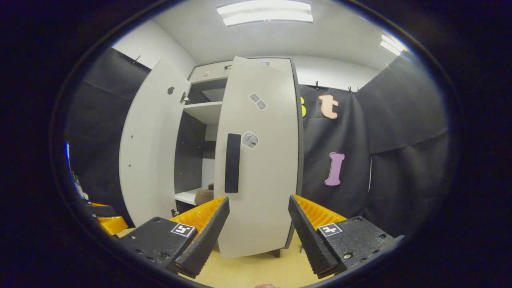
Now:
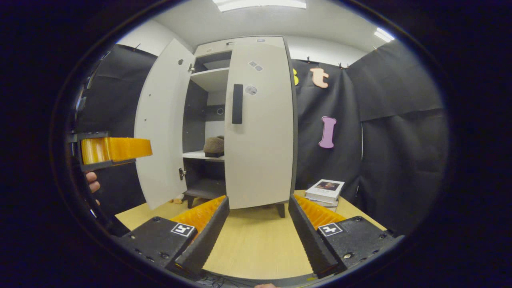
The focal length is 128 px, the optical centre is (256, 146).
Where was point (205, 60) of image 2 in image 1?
[202, 87]
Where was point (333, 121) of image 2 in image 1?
[342, 156]
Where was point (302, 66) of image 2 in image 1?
[310, 93]
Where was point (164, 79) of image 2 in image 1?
[150, 114]
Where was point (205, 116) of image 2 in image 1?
[202, 152]
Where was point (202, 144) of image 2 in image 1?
[197, 184]
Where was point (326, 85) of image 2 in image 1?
[335, 115]
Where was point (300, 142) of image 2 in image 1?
[305, 180]
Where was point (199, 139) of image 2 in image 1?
[195, 178]
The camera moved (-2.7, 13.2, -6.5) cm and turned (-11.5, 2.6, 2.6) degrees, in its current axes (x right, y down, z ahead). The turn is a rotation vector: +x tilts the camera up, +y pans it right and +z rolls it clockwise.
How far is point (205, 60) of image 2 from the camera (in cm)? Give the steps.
In image 1: (202, 87)
Lens distortion: too large to triangulate
Depth: about 56.0 cm
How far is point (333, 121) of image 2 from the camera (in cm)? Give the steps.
In image 1: (342, 156)
Lens distortion: too large to triangulate
Depth: about 95.6 cm
